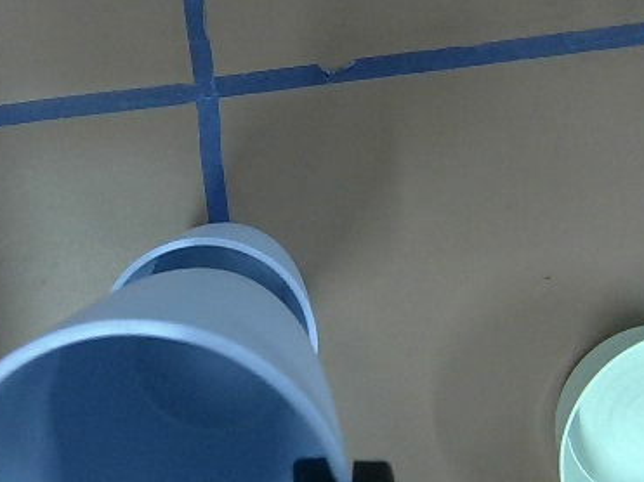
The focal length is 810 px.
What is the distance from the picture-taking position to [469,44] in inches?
14.64

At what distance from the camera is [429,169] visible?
0.382 metres

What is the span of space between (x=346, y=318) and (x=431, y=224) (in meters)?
0.061

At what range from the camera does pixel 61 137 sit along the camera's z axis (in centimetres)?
37.5

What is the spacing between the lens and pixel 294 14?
368mm

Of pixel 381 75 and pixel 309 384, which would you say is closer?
pixel 309 384

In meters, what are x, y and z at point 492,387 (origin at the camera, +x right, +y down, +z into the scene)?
(0.083, 0.072, 0.402)

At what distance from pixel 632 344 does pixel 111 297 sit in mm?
257

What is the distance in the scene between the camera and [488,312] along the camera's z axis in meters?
0.395

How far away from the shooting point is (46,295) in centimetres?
38.9

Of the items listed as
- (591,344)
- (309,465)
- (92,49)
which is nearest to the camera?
(309,465)

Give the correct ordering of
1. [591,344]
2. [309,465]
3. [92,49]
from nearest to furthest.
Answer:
[309,465]
[92,49]
[591,344]

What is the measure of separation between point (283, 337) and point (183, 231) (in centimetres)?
21.4

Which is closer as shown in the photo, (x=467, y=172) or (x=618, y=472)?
(x=467, y=172)

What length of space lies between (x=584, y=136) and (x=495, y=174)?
4.4cm

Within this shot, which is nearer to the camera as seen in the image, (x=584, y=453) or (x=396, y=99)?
(x=396, y=99)

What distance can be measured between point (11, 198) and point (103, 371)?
189mm

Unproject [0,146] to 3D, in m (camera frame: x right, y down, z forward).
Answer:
(-0.152, -0.045, 0.375)

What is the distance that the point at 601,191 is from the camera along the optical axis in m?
0.385

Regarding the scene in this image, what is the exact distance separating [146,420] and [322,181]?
176mm

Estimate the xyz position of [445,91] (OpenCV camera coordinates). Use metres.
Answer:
(0.057, -0.070, 0.376)

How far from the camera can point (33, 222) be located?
0.382 m

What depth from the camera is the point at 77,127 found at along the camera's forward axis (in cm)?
37.5
